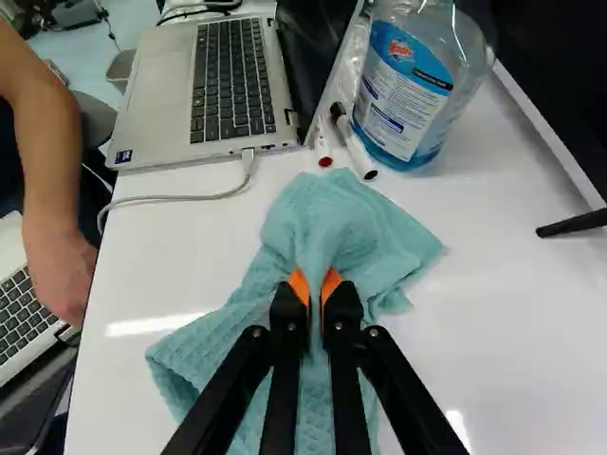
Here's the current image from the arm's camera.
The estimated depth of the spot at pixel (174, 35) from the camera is 362 millimeters.
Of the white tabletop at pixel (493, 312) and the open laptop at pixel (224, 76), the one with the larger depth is the open laptop.
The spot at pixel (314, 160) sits 270 millimeters from the camera.
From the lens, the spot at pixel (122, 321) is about 197 millimeters away.
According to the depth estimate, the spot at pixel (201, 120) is 281 millimeters from the camera.
